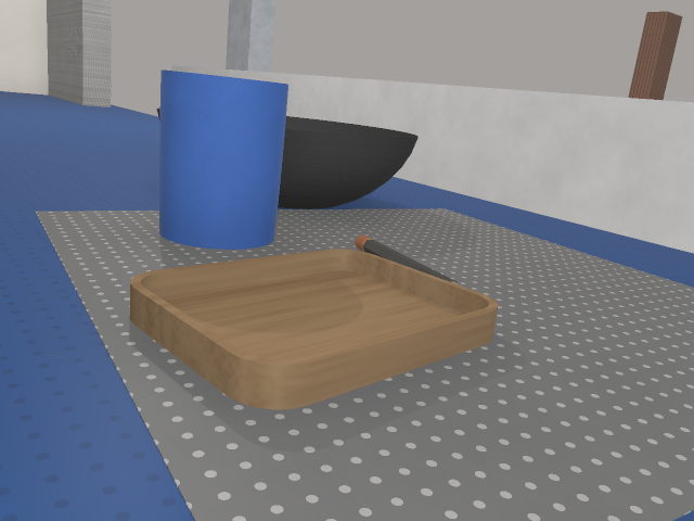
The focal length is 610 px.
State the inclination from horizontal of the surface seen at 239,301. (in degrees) approximately 0 deg
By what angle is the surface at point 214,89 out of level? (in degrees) approximately 90 deg
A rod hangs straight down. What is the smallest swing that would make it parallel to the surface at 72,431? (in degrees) approximately 90 deg
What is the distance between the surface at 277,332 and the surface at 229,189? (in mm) approximately 120 mm
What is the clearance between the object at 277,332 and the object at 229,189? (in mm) approximately 54 mm
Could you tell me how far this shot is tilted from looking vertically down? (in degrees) approximately 75 deg
